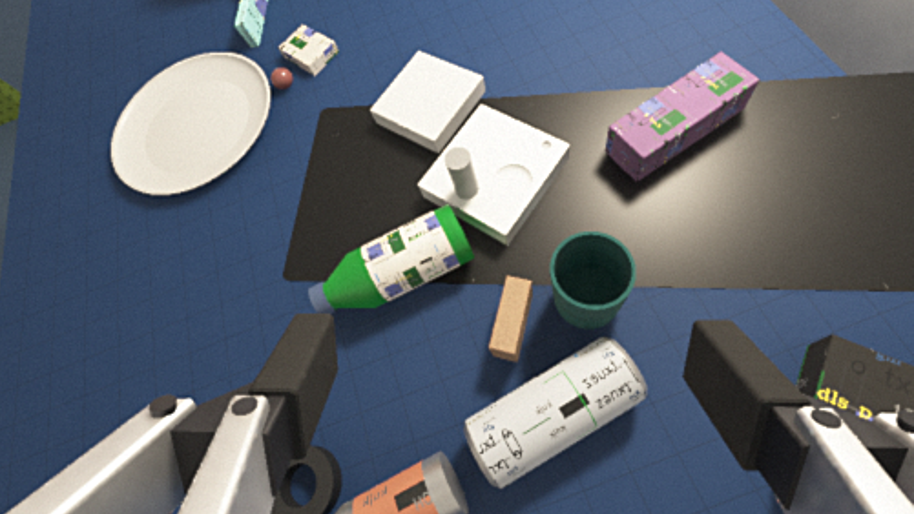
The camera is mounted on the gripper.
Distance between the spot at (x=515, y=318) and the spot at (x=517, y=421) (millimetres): 81
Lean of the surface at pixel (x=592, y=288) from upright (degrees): 90
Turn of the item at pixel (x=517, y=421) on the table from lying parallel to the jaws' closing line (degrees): 30
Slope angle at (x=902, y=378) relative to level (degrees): 0
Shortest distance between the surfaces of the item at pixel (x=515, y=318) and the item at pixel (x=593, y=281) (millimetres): 17
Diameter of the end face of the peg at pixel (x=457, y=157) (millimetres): 24
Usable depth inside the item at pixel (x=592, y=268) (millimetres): 67
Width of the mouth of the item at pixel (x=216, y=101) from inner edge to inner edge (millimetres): 204
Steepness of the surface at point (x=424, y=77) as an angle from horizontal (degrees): 0
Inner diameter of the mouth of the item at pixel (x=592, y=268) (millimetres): 56
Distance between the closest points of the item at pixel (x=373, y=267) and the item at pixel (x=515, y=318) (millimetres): 37
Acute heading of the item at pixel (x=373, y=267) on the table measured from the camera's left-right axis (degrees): 25
